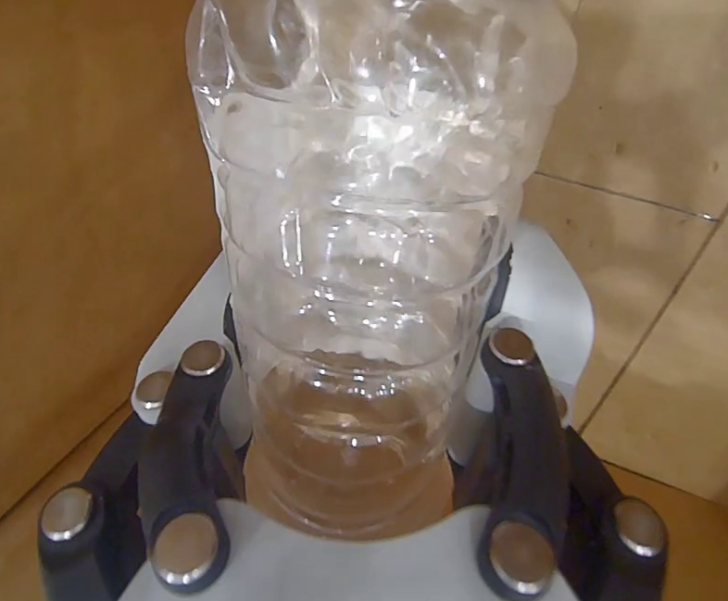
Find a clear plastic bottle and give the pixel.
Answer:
[381, 99]

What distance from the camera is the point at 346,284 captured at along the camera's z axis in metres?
0.084

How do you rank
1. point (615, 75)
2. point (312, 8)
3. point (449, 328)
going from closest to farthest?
point (312, 8) < point (449, 328) < point (615, 75)

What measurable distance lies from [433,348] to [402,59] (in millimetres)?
54

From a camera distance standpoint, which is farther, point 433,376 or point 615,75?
point 615,75

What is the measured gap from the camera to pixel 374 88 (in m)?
0.066

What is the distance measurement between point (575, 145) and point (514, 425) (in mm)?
99

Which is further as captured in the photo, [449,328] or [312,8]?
[449,328]

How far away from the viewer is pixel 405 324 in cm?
8.8

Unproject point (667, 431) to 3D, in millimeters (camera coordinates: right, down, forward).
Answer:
(117, 52, 173)

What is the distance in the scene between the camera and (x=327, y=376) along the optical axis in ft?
0.305

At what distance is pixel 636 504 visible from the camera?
74 mm

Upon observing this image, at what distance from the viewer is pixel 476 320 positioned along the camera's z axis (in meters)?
0.093

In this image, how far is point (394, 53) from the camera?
64 mm

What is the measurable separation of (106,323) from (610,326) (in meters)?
0.172

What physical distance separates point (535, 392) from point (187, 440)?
6.1 centimetres

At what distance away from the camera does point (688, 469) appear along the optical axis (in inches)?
7.03

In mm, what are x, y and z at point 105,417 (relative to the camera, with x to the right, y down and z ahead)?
(-93, 42, 159)
